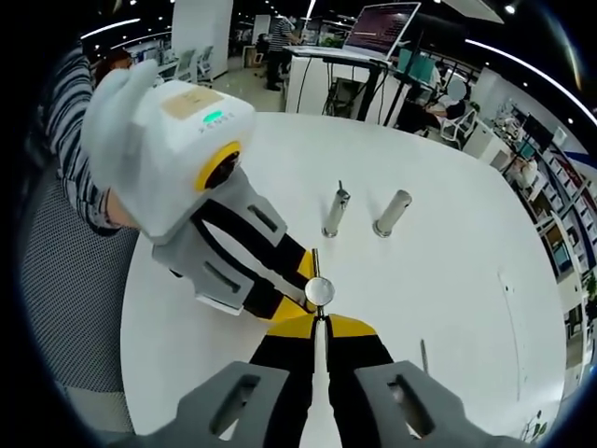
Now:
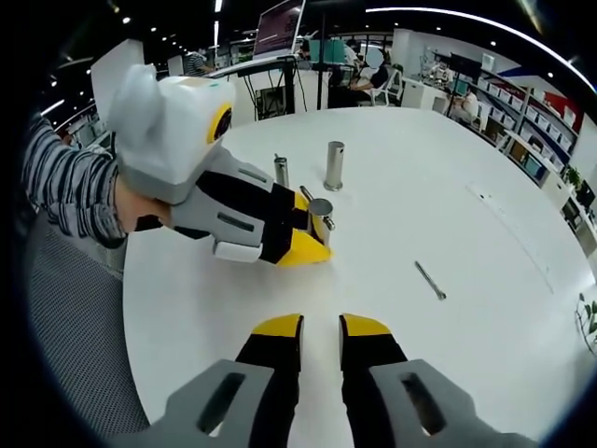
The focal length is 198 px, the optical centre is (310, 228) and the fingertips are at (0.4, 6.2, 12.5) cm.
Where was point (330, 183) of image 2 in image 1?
[380, 227]
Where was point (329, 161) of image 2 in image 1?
[389, 207]
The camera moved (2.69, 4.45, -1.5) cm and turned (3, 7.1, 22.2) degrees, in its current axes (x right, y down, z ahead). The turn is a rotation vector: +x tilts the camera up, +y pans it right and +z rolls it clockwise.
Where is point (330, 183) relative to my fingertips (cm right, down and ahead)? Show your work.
In image 1: (380, 227)
Lens distortion: small
Corrected for the turn = (380, 227) rotated by (-3, -7.1, -22.2) degrees = (351, 216)
Disparity in y = 216 - 183 = 33 px
Pixels from centre = 216 - 228 = -12 px
Depth = (focal length · move down - pixels from centre · move ahead) / disparity = (198 · 4.45 - (-12) · (-1.5)) / 33 = (881.1 - 18) / 33 = 863.1 / 33 = 26.2 cm
Right of the camera = (x - centre x) · depth / focal length = (330 - 310) · 26.2 / 198 = 2.6 cm
Down from the camera = (y - centre y) · depth / focal length = (183 - 228) · 26.2 / 198 = -6.0 cm
Offset = (right, down, depth) - fingertips = (2.6, -6.0, 26.2) - (0.4, 6.2, 12.5) = (2.2, -12.2, 13.7) cm
Between the fingers? no
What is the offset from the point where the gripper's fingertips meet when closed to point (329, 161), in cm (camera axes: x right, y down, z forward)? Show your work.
In image 1: (389, 207)
Lens distortion: small
Corrected for the turn = (389, 207) rotated by (-3, -7.1, -22.2) degrees = (351, 195)
Disparity in y = 195 - 161 = 34 px
Pixels from centre = 195 - 228 = -33 px
Depth = (focal length · move down - pixels from centre · move ahead) / disparity = (198 · 4.45 - (-33) · (-1.5)) / 34 = (881.1 - 49.5) / 34 = 831.6 / 34 = 24.5 cm
Right of the camera ≈ 2.4 cm
Down from the camera ≈ -8.6 cm
Offset = (right, down, depth) - fingertips = (2.4, -8.6, 24.5) - (0.4, 6.2, 12.5) = (2.0, -14.8, 12.0) cm
Between the fingers? no
